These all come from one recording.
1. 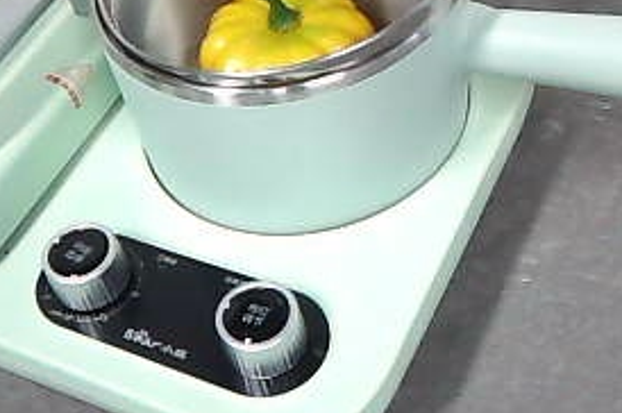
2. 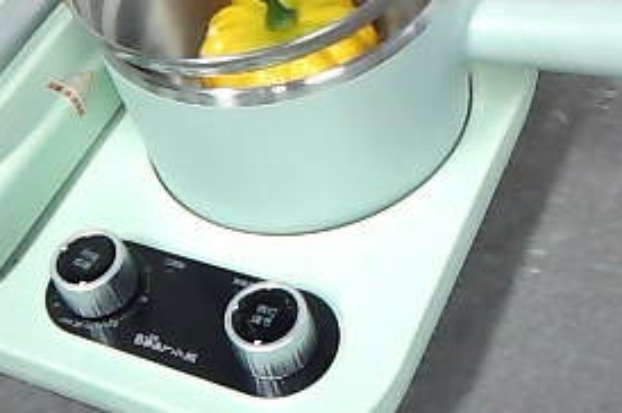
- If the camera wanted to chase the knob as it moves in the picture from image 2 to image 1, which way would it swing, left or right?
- left
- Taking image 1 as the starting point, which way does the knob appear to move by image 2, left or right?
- right
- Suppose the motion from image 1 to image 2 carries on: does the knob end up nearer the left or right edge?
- right
